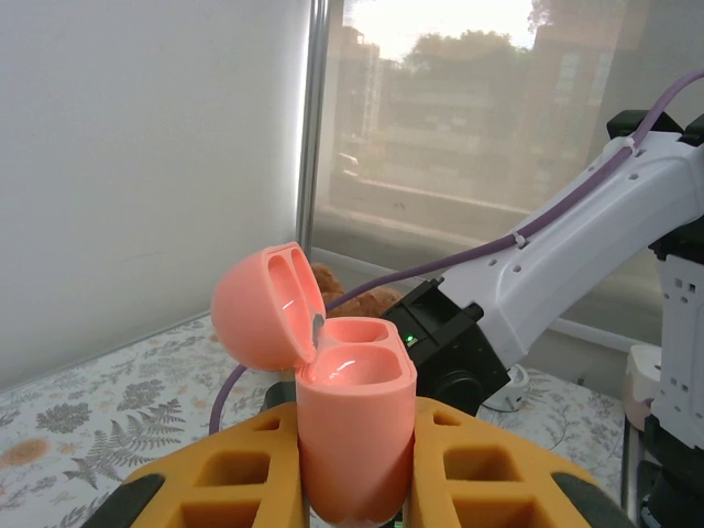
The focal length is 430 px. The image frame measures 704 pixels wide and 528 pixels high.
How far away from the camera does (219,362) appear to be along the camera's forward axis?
69.4 centimetres

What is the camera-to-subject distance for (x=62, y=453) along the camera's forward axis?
0.49 m

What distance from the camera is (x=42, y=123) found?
0.58 metres

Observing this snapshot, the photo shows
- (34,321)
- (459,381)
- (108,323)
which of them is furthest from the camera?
(108,323)

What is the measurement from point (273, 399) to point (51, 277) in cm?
54.6

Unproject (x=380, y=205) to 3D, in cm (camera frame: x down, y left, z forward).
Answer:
(-13.6, -7.6, 100.2)

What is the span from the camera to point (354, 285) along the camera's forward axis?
3.536 feet

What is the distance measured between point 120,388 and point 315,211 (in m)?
0.63

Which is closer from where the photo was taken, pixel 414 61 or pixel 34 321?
pixel 34 321

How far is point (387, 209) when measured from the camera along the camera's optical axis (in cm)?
99.4

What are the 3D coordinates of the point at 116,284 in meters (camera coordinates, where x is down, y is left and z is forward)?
(0.034, 0.396, 0.736)

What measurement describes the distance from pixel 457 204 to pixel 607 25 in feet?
1.27

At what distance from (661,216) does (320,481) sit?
0.29 meters

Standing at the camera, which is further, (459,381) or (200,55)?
(200,55)

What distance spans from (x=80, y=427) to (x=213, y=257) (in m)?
0.43

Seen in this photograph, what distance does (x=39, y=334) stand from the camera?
65.1cm

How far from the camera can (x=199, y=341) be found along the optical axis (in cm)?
74.7

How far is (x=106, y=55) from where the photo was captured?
2.055 feet

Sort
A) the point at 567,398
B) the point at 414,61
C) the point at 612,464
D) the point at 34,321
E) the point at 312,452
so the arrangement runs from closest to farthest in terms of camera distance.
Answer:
the point at 312,452 < the point at 612,464 < the point at 34,321 < the point at 567,398 < the point at 414,61

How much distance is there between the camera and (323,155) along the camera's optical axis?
103.6 cm

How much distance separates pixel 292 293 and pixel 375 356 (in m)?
0.03

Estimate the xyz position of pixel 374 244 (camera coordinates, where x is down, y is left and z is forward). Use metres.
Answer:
(-0.046, -0.065, 1.035)

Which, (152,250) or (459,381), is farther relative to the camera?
(152,250)
